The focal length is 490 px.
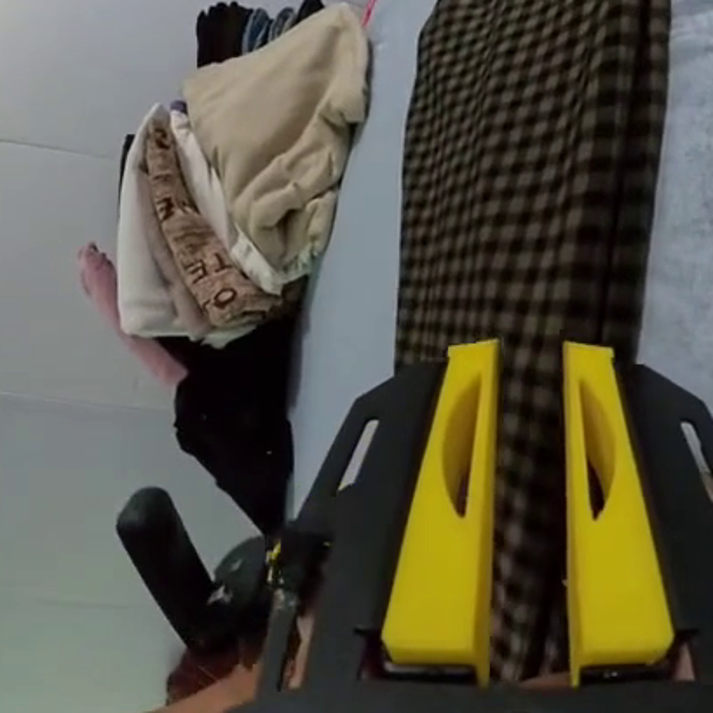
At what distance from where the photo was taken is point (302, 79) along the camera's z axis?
0.96 meters

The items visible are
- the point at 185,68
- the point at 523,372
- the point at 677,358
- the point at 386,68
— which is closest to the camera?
the point at 677,358

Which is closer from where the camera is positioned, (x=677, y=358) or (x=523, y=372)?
(x=677, y=358)

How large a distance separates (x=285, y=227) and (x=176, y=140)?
0.31 meters

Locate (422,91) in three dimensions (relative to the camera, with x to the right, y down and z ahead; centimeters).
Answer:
(5.8, -30.1, 51.4)

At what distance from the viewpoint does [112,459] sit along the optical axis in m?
1.59

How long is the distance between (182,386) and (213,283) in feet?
1.11

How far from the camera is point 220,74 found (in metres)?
1.03

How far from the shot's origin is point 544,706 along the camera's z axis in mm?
44

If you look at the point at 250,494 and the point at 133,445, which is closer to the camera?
the point at 250,494

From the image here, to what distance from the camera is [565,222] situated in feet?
0.86

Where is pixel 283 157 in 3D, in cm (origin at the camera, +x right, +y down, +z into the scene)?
(-16.3, -38.9, 95.5)

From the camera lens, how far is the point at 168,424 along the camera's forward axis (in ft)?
5.36

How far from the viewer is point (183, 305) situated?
970mm

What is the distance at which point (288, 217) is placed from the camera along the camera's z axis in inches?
37.82

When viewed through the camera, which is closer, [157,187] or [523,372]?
[523,372]

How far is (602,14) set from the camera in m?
0.24

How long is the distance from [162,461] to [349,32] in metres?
1.38

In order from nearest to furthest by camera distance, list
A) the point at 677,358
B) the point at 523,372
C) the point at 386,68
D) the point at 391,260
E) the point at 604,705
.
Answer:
the point at 604,705 < the point at 677,358 < the point at 523,372 < the point at 391,260 < the point at 386,68

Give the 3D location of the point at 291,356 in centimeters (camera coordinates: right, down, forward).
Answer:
(-15.3, -0.2, 117.3)

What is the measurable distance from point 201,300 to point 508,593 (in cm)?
81.5

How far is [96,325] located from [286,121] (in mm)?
964

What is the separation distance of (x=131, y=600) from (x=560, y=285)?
1.92 metres
